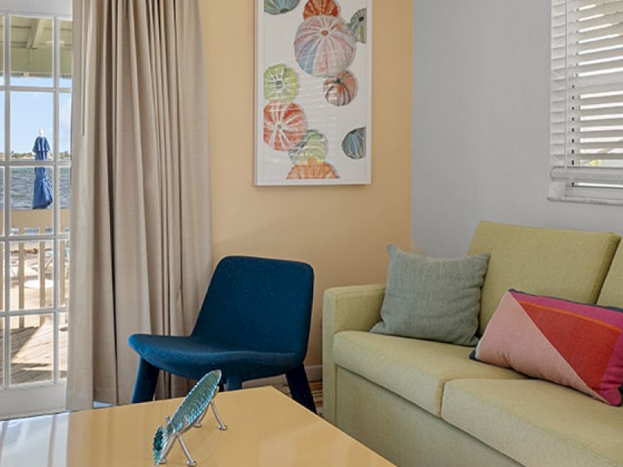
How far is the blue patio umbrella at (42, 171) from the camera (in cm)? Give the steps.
Edges: (42, 133), (42, 209)
Physical size: about 37.7 cm
Size in the image = 209 - 133 = 76 px
Focal length: about 780 px
Depth = focal length * physical size / size in the image = 780 * 37.7 / 76 = 386.9 cm
